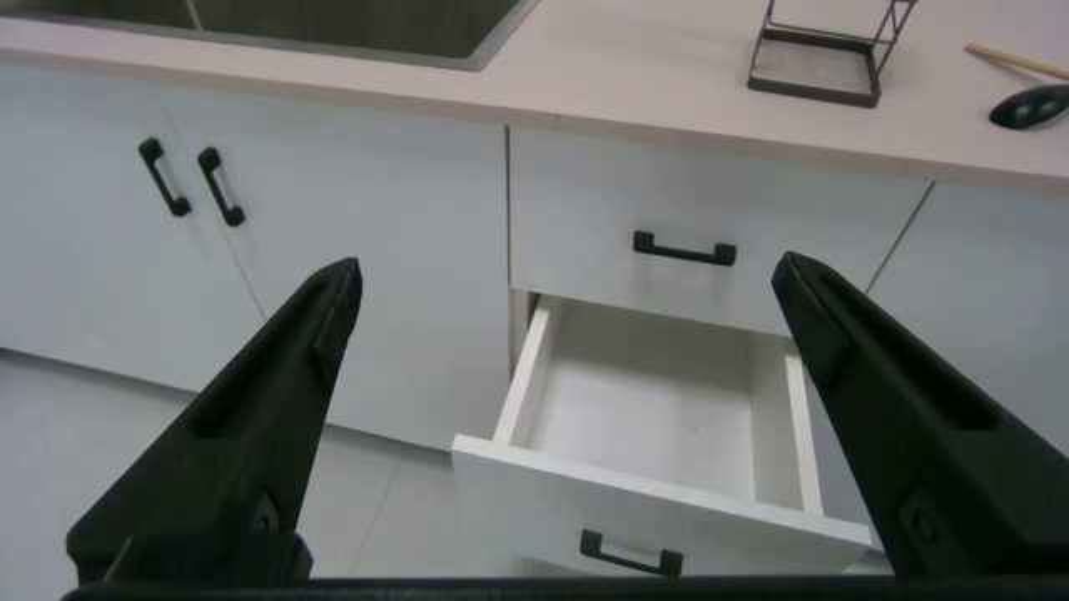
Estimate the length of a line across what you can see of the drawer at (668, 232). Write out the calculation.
Physical size ≈ 36.9 cm
Endpoints: (511, 212), (882, 261)
Size in pixels = sqrt((882 - 511)^2 + (261 - 212)^2) = 374 px
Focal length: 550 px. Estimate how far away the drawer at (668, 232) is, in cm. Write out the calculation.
Depth = focal length * physical size / size in pixels = 550 * 36.9 / 374 = 54.3 cm
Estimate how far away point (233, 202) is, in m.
0.666
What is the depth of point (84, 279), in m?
0.868
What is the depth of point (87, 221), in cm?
76.6
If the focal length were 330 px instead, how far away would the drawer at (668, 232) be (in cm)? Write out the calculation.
Depth = focal length * physical size / size in pixels = 330 * 36.9 / 374 = 32.6 cm
